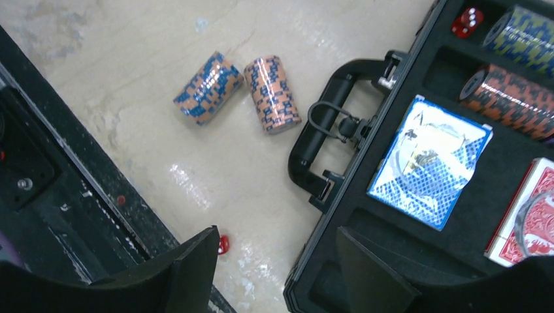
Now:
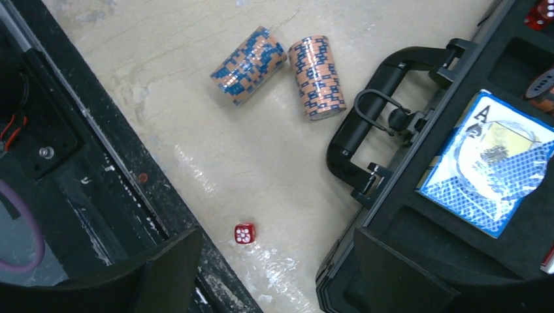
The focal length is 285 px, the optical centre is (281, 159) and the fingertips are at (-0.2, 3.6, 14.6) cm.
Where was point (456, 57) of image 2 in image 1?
[394, 66]
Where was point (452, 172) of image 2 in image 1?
[396, 173]
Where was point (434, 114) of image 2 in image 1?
[377, 121]
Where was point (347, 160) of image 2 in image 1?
[306, 169]
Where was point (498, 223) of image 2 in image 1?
[440, 216]
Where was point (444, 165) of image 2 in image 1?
[389, 168]
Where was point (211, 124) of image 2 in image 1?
[180, 144]
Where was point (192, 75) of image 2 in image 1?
[159, 100]
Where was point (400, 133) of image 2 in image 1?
[352, 140]
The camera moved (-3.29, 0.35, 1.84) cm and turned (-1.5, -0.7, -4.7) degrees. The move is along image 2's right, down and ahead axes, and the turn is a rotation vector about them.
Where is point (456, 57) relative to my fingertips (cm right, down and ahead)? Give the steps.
Same point in image 1: (394, 66)
Lens distortion: small
Without the rotation = (394, 66) rotated by (1.5, 0.7, 4.7) degrees = (407, 67)
Disparity in x = 407 - 456 = -49 px
Pixels from centre = 407 - 281 = 126 px
Depth = (focal length · move right - pixels from centre · move ahead) / disparity = (285 · (-3.29) - 126 · 1.84) / (-49) = (-937.65 - 231.84) / (-49) = -1169.49 / (-49) = 23.9 cm
Right of the camera ≈ 14.8 cm
Down from the camera ≈ -8.8 cm
Offset = (right, down, depth) - fingertips = (14.8, -8.8, 23.9) - (-0.2, 3.6, 14.6) = (15.0, -12.4, 9.3) cm
Between the fingers? no
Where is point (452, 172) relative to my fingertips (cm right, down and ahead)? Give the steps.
Same point in image 1: (396, 173)
Lens distortion: small
Without the rotation = (396, 173) rotated by (1.5, 0.7, 4.7) degrees = (399, 175)
Disparity in x = 399 - 452 = -53 px
Pixels from centre = 399 - 281 = 118 px
Depth = (focal length · move right - pixels from centre · move ahead) / disparity = (285 · (-3.29) - 118 · 1.84) / (-53) = (-937.65 - 217.12) / (-53) = -1154.77 / (-53) = 21.8 cm
Right of the camera ≈ 13.2 cm
Down from the camera ≈ 1.0 cm
Offset = (right, down, depth) - fingertips = (13.2, 1.0, 21.8) - (-0.2, 3.6, 14.6) = (13.4, -2.6, 7.2) cm
Between the fingers? no
